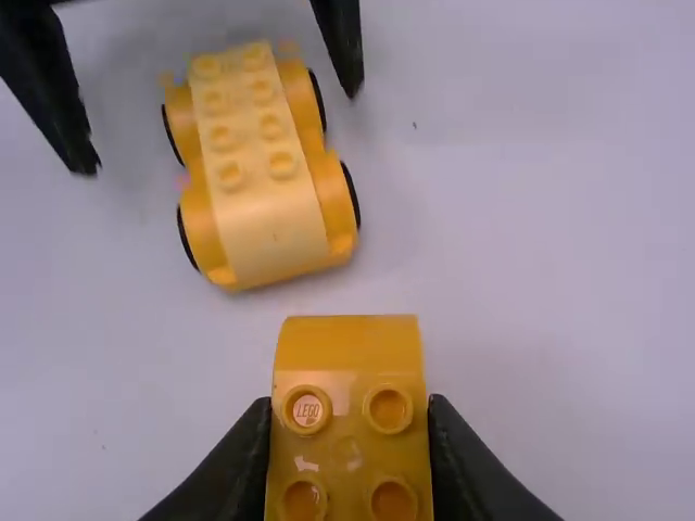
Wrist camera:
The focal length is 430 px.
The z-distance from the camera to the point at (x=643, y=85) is 20 cm.
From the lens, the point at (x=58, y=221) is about 17 cm away.
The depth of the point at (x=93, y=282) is 16 cm.
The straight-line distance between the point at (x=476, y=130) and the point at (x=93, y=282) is 17 cm.
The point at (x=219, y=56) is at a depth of 15 cm.
